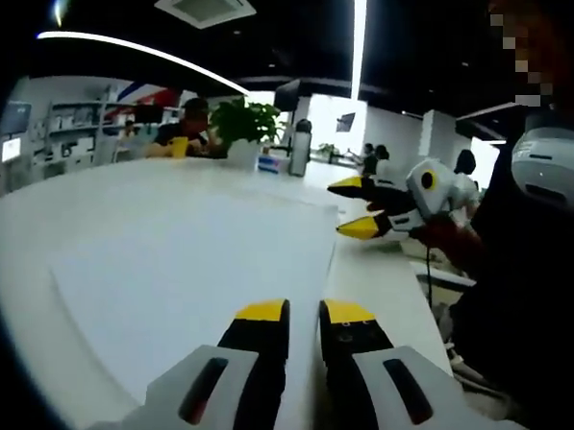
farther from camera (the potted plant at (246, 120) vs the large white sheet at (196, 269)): the potted plant
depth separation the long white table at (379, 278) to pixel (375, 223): 3.5 cm
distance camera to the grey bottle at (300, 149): 78.1 cm
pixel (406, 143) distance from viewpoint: 463.0 cm
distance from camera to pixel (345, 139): 517.9 cm
